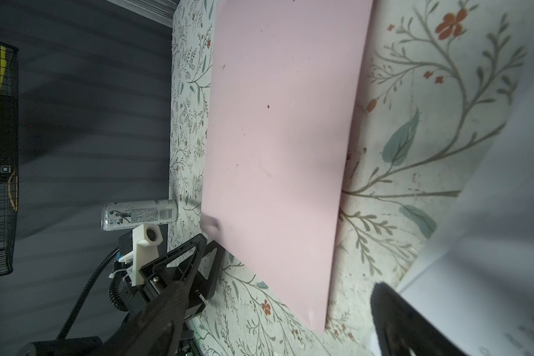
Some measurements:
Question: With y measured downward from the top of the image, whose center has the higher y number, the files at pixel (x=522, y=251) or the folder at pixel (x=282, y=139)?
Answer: the files

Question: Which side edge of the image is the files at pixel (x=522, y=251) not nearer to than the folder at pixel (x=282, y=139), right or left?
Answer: left

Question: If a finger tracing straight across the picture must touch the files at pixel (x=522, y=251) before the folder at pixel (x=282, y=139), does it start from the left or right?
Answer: right

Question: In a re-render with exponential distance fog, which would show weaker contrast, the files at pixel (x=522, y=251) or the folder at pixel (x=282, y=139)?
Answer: the folder

